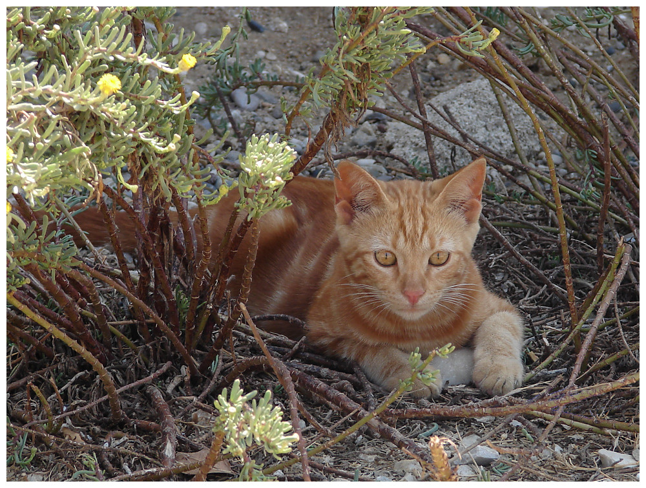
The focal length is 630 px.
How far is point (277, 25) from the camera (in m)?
5.273
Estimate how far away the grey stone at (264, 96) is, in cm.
459.4
